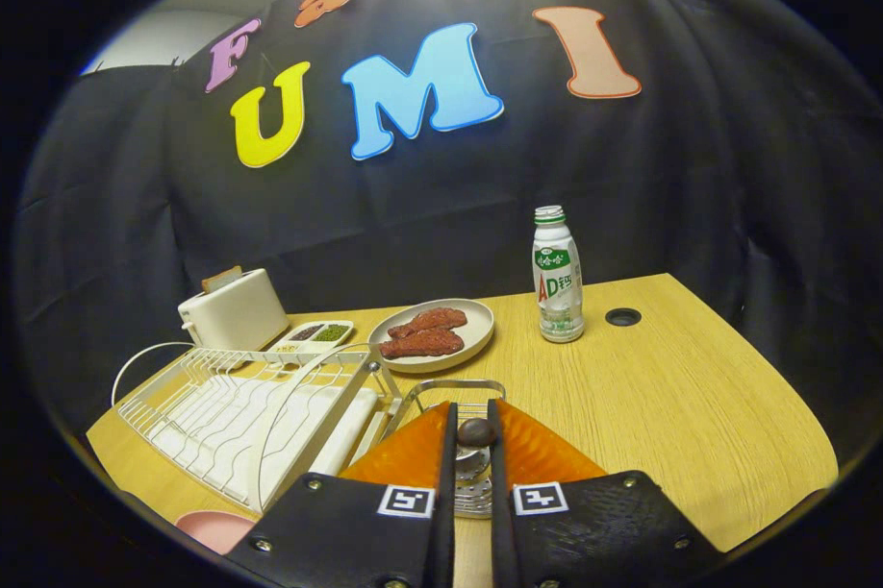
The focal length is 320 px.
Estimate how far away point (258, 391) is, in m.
0.363
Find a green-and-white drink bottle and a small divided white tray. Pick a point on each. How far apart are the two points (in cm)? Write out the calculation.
Green-and-white drink bottle: at (558, 277), depth ≈ 36.4 cm
Small divided white tray: at (315, 334), depth ≈ 53.8 cm
Difference across the image ≈ 41.9 cm
Depth difference = 53.8 - 36.4 = 17.4 cm
Distance = √(difference across the image² + depth difference²) = √(41.9² + 17.4²) = 45.4 cm
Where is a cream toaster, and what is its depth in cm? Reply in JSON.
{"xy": [235, 309], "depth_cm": 48.1}
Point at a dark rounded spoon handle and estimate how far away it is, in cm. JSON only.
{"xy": [476, 432], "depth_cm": 10.6}
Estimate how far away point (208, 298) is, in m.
0.424
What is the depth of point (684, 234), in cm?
53.9
